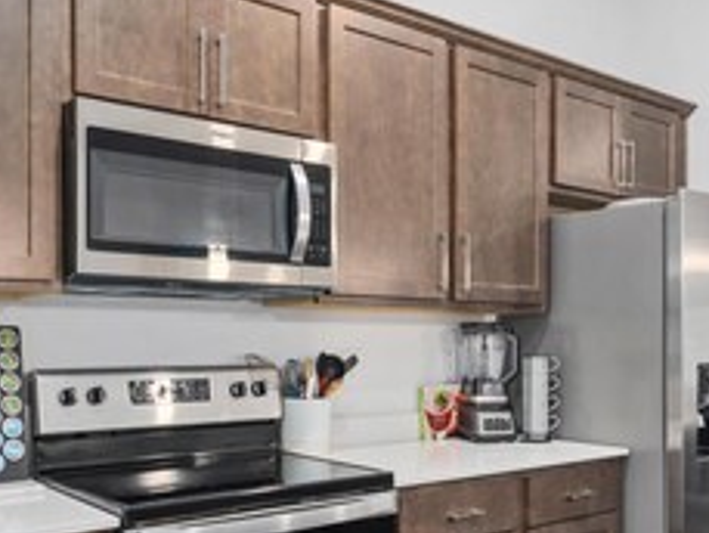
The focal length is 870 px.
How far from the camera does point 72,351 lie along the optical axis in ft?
7.83

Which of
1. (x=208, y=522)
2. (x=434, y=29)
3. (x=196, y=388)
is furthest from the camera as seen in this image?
(x=434, y=29)

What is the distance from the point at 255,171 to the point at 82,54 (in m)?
0.52

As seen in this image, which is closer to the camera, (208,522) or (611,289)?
(208,522)

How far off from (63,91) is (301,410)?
3.84 ft

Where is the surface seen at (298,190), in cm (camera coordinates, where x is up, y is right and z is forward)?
(20, -15, 247)

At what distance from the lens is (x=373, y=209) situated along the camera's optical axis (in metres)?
2.78

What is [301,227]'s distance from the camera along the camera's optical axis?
2.45 metres

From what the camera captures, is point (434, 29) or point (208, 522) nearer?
point (208, 522)

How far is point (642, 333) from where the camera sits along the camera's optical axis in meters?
2.97

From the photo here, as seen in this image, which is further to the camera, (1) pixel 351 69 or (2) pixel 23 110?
(1) pixel 351 69

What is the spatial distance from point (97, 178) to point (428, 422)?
5.17 ft

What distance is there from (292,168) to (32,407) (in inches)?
37.3

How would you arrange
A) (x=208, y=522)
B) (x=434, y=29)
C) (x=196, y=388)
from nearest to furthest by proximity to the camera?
(x=208, y=522), (x=196, y=388), (x=434, y=29)

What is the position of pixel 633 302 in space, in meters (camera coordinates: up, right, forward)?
(-0.14, 0.97, 3.01)

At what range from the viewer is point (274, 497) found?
200 cm

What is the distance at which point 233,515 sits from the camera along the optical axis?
1.92 meters

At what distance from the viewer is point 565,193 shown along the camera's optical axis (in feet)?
11.1

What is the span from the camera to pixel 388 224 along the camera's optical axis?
281 centimetres

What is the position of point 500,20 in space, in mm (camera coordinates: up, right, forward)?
(1012, 616, 3817)

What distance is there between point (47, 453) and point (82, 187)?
0.70 m

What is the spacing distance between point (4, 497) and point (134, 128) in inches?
37.2

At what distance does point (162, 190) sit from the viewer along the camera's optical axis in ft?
7.35
